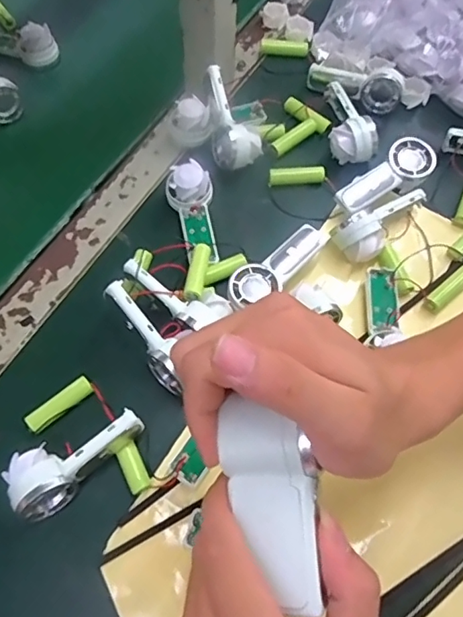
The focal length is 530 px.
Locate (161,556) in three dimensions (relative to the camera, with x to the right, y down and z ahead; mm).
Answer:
(-47, 166, 360)

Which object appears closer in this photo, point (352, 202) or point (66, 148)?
point (352, 202)

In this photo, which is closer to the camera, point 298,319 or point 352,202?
point 298,319

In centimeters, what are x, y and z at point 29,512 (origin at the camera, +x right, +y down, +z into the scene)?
(-12.9, 13.0, 34.2)

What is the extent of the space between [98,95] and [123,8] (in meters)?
0.10

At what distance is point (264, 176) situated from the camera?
474mm

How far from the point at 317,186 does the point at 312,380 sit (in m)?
0.31

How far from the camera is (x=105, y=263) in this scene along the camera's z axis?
0.44 metres

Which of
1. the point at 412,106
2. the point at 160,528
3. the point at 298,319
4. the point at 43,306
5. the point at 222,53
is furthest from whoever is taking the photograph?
the point at 412,106

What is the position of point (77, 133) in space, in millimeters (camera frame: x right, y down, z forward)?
(-179, -204, 606)

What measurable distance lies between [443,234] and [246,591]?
0.35m

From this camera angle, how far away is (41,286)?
0.43 meters

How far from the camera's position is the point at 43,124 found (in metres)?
0.59

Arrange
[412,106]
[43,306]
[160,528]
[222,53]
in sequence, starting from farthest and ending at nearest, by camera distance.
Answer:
[412,106], [222,53], [43,306], [160,528]

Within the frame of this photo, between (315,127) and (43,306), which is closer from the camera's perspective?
(43,306)

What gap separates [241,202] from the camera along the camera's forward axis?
46.5 centimetres

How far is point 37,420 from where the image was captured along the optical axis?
372mm

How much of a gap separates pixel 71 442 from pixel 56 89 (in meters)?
0.41

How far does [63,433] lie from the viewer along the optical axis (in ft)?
1.22

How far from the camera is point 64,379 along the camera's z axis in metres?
0.41

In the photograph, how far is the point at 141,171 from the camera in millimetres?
488

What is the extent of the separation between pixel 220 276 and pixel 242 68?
0.25 metres

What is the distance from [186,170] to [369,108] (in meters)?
0.21
